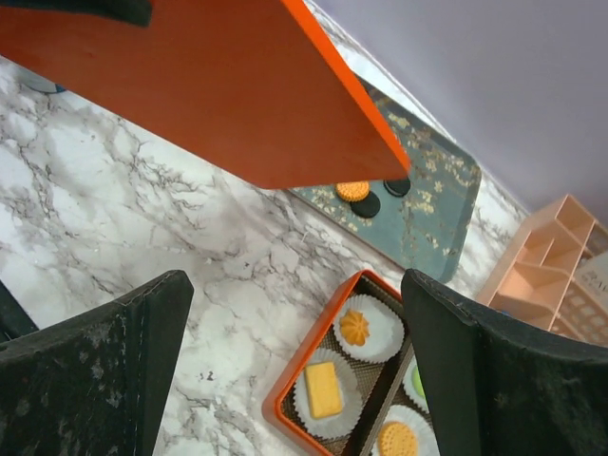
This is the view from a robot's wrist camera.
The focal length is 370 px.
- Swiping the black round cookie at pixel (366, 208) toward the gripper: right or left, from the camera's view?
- left
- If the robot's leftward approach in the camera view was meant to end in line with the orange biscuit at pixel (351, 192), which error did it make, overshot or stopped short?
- overshot
